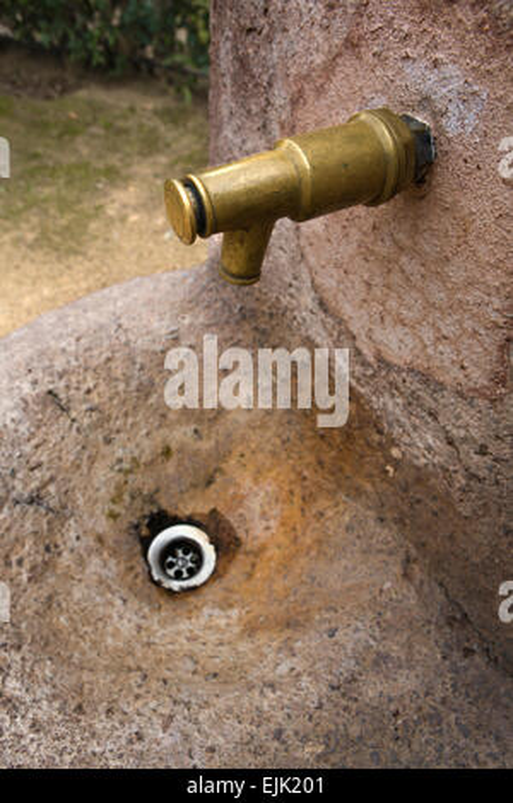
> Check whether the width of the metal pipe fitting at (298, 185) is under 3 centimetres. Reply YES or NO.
NO
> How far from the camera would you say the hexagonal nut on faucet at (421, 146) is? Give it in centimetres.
60.0 centimetres
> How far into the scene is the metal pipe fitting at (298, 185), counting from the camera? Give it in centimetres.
57.2 centimetres
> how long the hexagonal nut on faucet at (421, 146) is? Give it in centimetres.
3.5 centimetres
